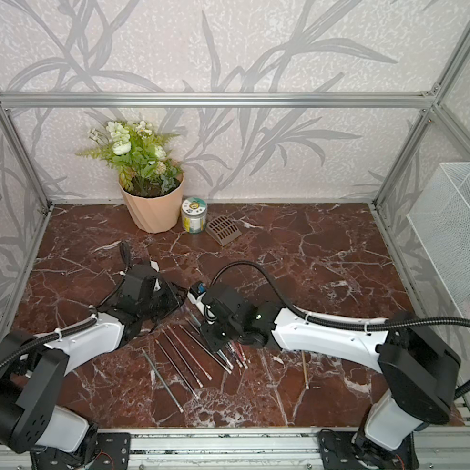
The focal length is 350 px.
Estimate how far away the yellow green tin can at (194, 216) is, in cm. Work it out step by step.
Physical span ≈ 11.5 cm
Edge pixels: (194, 198), (194, 233)
Span in pixels = 233 - 198 = 35 px
Distance from the camera = focal length × physical span / span in pixels = 350 × 11.5 / 35 = 115.0 cm
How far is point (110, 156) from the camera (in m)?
0.951
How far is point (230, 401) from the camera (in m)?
0.818
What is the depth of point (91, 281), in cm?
103.7
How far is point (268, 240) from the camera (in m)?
1.134
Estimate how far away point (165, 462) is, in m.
0.741
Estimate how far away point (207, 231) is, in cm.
114.1
